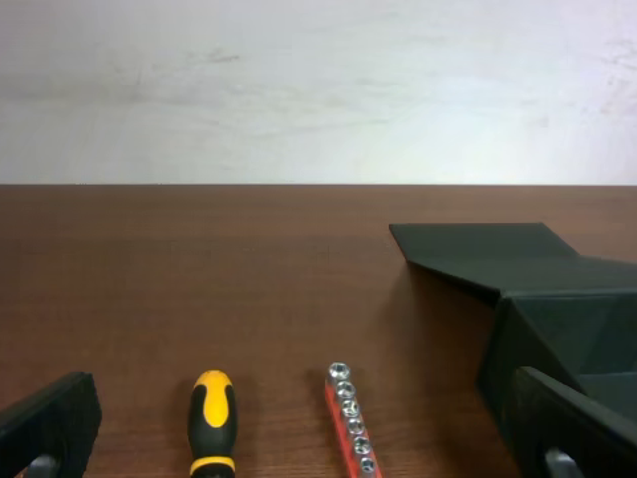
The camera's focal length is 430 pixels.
the screwdriver camera distance: 24.3 cm
the screwdriver lateral side vs the fingertips: Left
the screwdriver vert. offset from the tool axis, wrist cam: 13.2 cm down
